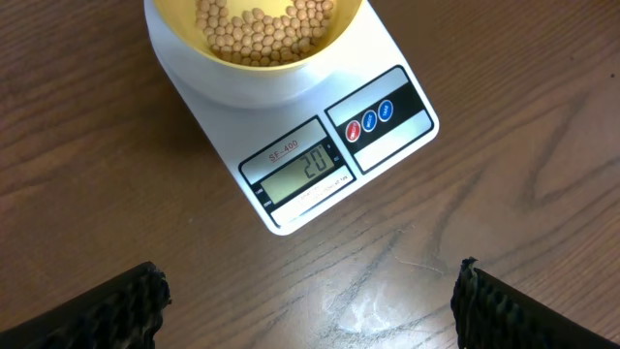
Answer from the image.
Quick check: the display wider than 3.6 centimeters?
Nope.
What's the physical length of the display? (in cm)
5.1
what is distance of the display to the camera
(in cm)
22.6
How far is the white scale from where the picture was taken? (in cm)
22.5
